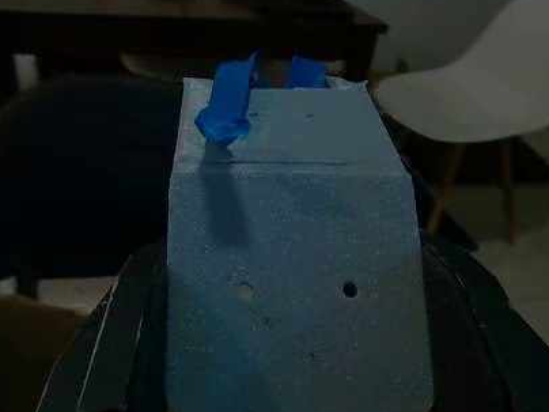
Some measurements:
what depth is the grey-blue block @ (287, 260) at
Answer: ~94 mm
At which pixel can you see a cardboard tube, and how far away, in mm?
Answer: Not in the image
